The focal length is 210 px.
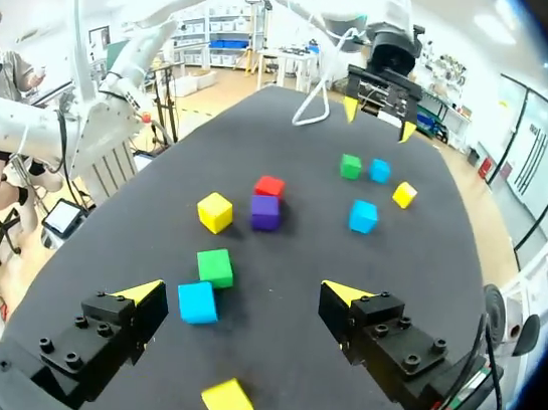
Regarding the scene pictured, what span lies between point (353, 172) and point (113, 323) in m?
0.371

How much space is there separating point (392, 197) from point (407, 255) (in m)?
0.123

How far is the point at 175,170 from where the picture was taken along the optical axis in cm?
31.6

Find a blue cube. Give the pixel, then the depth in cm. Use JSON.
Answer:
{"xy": [198, 301], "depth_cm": 15.9}

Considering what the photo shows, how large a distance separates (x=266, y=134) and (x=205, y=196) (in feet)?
0.696

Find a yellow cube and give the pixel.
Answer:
[226,401]

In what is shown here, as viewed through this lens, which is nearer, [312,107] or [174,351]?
[174,351]

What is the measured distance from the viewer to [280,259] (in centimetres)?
23.6

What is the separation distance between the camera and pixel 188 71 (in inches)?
131.21

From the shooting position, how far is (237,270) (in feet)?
0.717

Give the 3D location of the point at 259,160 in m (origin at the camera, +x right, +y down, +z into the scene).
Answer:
(-0.024, -0.077, 0.361)

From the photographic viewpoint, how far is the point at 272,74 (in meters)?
3.616

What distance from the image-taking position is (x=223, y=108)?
7.601 feet

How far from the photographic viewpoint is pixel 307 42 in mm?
2963

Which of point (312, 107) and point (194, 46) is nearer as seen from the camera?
point (312, 107)

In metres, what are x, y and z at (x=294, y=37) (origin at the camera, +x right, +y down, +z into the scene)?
(0.497, -3.236, 3.167)

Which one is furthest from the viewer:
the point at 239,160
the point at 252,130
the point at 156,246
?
the point at 252,130

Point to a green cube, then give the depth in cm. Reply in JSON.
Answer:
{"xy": [215, 267], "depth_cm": 18.5}

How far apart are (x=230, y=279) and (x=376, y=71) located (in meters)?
0.368

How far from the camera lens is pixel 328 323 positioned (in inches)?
3.59
